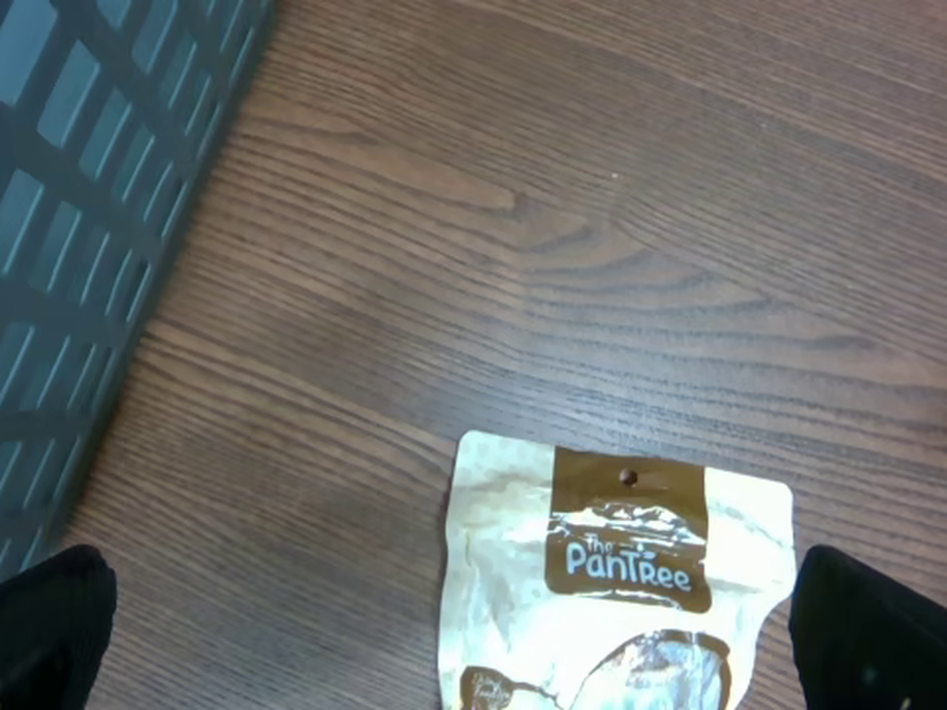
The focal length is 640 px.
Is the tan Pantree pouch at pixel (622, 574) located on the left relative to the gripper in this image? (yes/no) no
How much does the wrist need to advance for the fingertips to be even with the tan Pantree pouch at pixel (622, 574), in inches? 5.3 in
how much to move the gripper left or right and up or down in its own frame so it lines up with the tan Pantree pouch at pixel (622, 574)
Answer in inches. 3.1 in to the right and 5.2 in down
